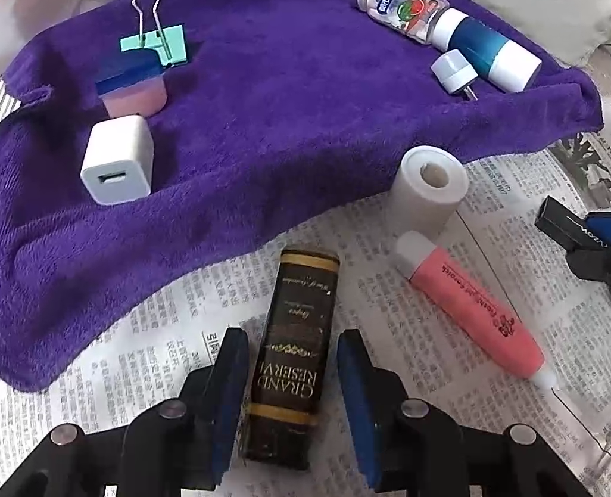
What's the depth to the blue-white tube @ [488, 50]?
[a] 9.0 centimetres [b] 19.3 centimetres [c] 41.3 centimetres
[b]
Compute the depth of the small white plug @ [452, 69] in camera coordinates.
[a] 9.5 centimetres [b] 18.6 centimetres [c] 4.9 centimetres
[b]
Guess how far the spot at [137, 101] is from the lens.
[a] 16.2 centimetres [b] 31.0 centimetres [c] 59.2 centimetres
[a]
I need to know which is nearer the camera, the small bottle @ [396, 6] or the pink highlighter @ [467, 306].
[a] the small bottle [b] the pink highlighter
[b]
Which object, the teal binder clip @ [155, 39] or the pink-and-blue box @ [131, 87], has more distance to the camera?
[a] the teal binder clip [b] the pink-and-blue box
[a]
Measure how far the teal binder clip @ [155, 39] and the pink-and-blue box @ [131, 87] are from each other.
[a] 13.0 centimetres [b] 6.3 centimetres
[b]
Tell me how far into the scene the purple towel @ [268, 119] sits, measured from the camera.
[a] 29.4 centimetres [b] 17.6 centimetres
[b]
